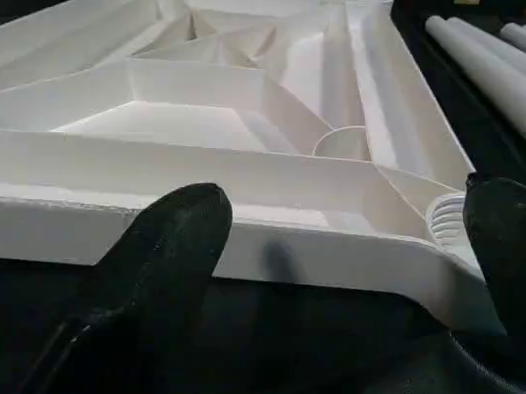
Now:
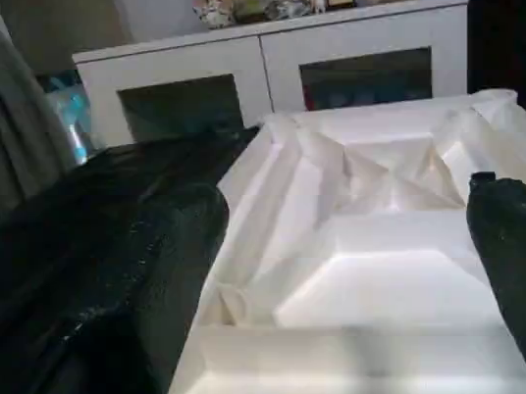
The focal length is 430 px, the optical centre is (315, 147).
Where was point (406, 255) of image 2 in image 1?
[204, 107]
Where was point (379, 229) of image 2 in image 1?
[180, 78]
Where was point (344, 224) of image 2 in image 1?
[145, 67]
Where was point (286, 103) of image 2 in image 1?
out of view
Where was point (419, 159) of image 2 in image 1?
[264, 34]
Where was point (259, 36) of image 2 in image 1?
out of view
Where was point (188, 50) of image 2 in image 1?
out of view
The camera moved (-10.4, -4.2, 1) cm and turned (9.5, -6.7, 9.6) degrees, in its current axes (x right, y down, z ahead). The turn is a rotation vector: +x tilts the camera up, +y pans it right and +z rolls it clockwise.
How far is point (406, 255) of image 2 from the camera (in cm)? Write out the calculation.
Same point in image 1: (204, 107)
Lens distortion: small
Without the rotation = (204, 107) rotated by (-9.5, 6.7, -9.6) degrees = (257, 193)
Shift in x = 257 - 406 = -149 px
Pixels from centre = 257 - 315 = -58 px
Depth = (focal length * move right - pixels from centre * move ahead) / shift = (430 * (-10.4) - (-58) * 1) / (-149) = (-4472 - (-58)) / (-149) = -4414 / (-149) = 29.6 cm
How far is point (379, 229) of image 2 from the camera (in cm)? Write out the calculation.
Same point in image 1: (180, 78)
Lens distortion: small
Without the rotation = (180, 78) rotated by (-9.5, 6.7, -9.6) degrees = (231, 169)
Shift in x = 231 - 379 = -148 px
Pixels from centre = 231 - 315 = -84 px
Depth = (focal length * move right - pixels from centre * move ahead) / shift = (430 * (-10.4) - (-84) * 1) / (-148) = (-4472 - (-84)) / (-148) = -4388 / (-148) = 29.6 cm
